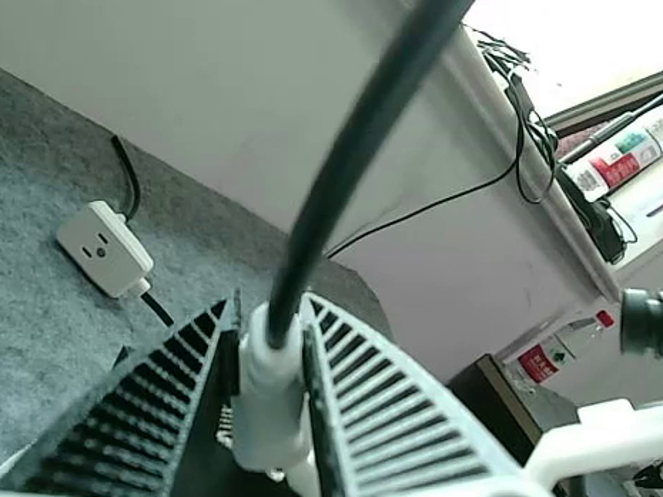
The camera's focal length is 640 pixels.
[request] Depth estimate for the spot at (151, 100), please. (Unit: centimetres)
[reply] 52.7 cm
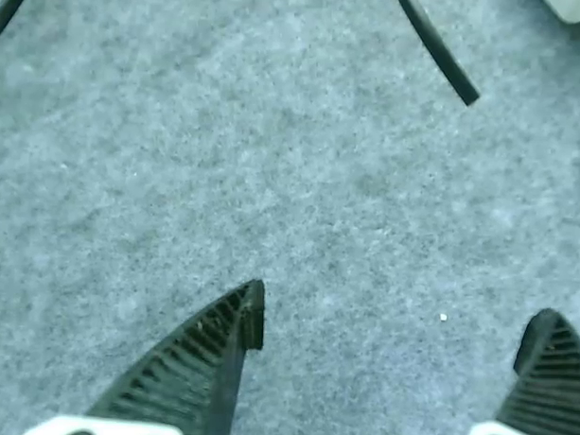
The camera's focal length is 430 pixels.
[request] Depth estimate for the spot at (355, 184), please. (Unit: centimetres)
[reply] 14.6 cm
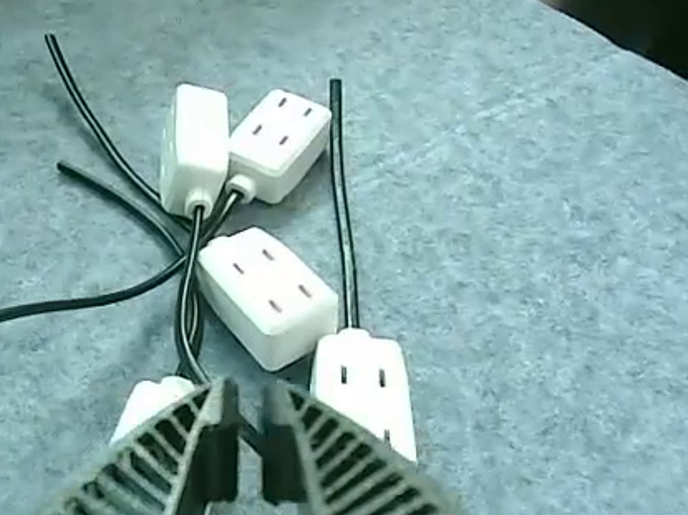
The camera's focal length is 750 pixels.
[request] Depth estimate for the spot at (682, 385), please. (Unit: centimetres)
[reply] 28.9 cm
